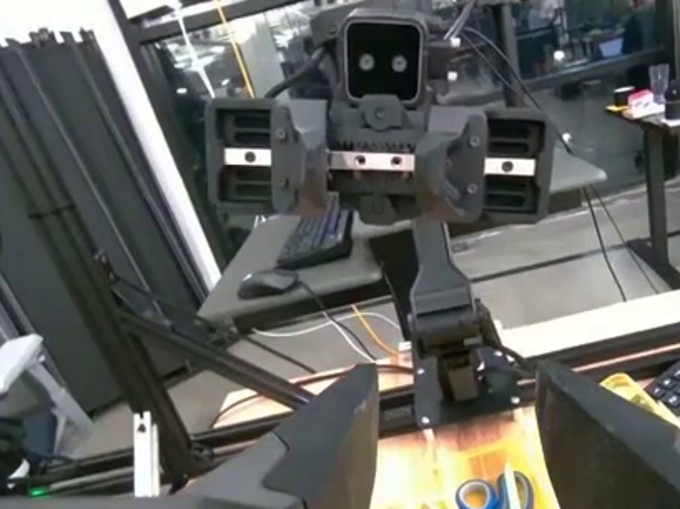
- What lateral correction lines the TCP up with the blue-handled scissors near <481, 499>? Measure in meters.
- Right by 0.054 meters.
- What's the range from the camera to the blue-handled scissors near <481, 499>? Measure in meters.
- 0.513 meters.
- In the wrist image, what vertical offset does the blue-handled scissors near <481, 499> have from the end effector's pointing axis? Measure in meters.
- Down by 0.312 meters.
